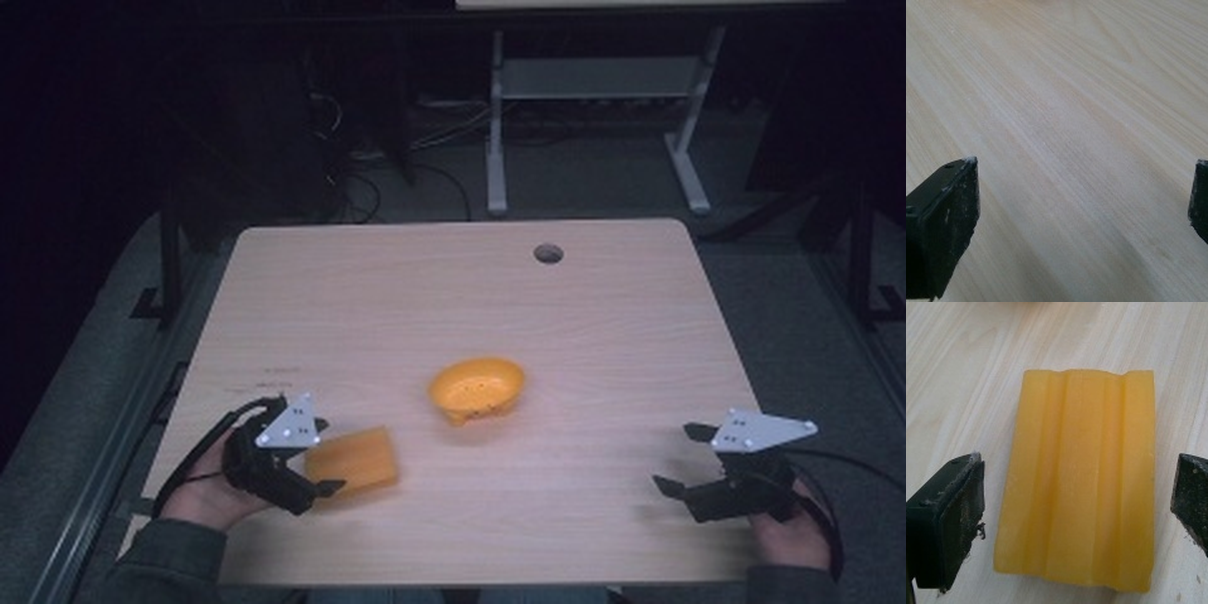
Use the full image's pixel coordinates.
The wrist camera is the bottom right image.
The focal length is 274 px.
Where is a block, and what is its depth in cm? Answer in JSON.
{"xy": [1080, 478], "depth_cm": 12.8}
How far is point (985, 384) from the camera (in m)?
0.192
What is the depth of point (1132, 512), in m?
0.121
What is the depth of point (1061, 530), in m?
0.122
